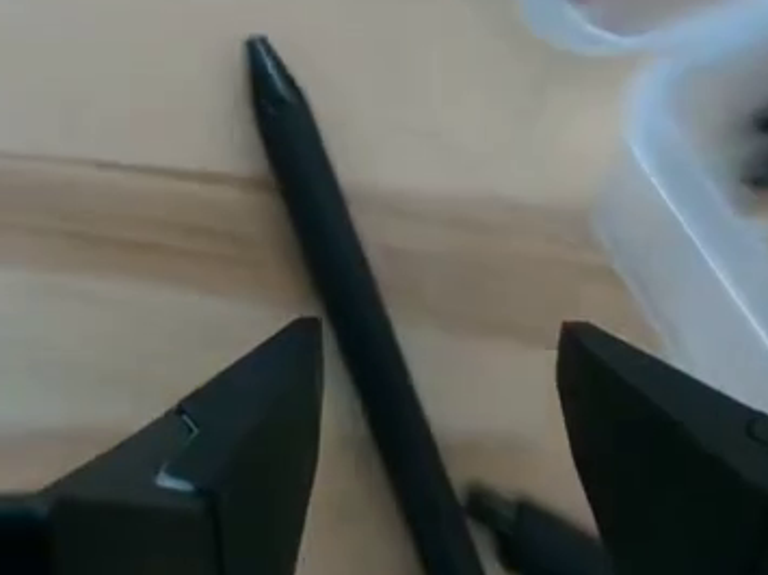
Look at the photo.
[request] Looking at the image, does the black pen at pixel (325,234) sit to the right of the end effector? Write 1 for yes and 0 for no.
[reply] 0
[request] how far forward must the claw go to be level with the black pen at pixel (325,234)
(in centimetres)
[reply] 1.9 centimetres
